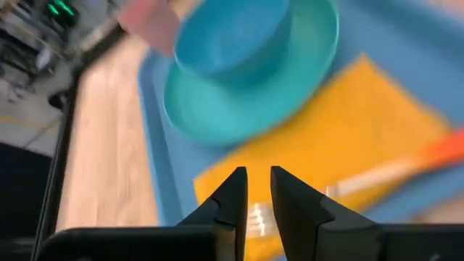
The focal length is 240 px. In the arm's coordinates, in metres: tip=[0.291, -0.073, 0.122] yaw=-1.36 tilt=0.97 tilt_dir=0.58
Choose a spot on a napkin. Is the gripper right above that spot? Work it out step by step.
Napkin: pixel (327, 145)
Spot straight below the gripper: (312, 219)
Gap right in the picture ~ 0.026 m
Gap up in the picture ~ 0.065 m
Picture right, in the arm's axes = (cos(yaw), sin(yaw)) = (cos(-1.36), sin(-1.36)) = (0.209, -0.978)
Picture up, in the arm's axes = (-sin(yaw), cos(yaw)) = (0.978, 0.209)
Move = gap right * picture right + gap up * picture up = 0.026 * (0.209, -0.978) + 0.065 * (0.978, 0.209) = (0.069, -0.012) m
Goal = tip + move = (0.291, -0.073) + (0.069, -0.012) = (0.360, -0.085) m
Distance to move = sqrt(0.069**2 + (-0.012)**2) = 0.070 m
Lined up (within 0.02 m)? 0.070 >= 0.02, so no
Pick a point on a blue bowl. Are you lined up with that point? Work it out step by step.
Blue bowl: pixel (232, 36)
Spot straight below the gripper: (312, 219)
Gap right in the picture ~ -0.061 m
Gap up in the picture ~ 0.240 m
Picture right, in the arm's axes = (cos(yaw), sin(yaw)) = (cos(-1.36), sin(-1.36)) = (0.209, -0.978)
Picture up, in the arm's axes = (-sin(yaw), cos(yaw)) = (0.978, 0.209)
Move = gap right * picture right + gap up * picture up = -0.061 * (0.209, -0.978) + 0.240 * (0.978, 0.209) = (0.222, 0.110) m
Goal = tip + move = (0.291, -0.073) + (0.222, 0.110) = (0.513, 0.037) m
Distance to move = sqrt(0.222**2 + 0.110**2) = 0.248 m
Lined up (within 0.02 m)? 0.248 >= 0.02, so no
